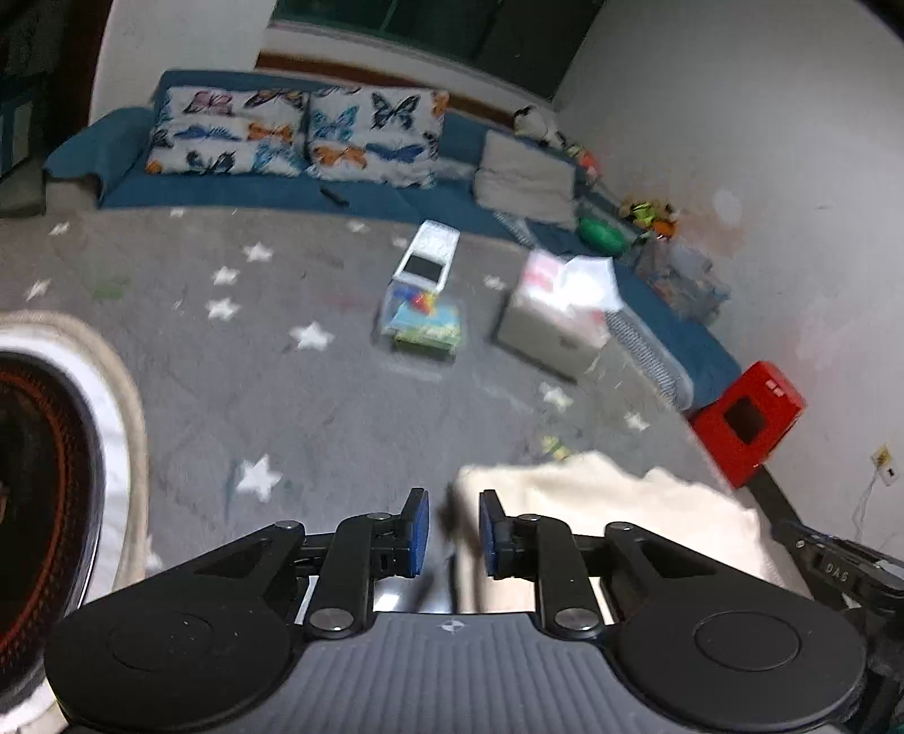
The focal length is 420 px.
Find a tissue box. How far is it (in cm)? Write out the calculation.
Position in the image: (560, 337)
Edge pixels: (513, 292), (606, 342)
Size in pixels = sqrt((606 - 513)^2 + (342 - 292)^2) = 106 px
Actual size: about 8.9 cm
Depth = focal length * actual size / size in pixels = 420 * 8.9 / 106 = 35.3 cm
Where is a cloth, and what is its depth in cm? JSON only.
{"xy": [582, 490], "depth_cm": 23.6}
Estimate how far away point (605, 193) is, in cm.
220.9
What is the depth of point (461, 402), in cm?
28.9
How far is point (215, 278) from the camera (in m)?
0.284
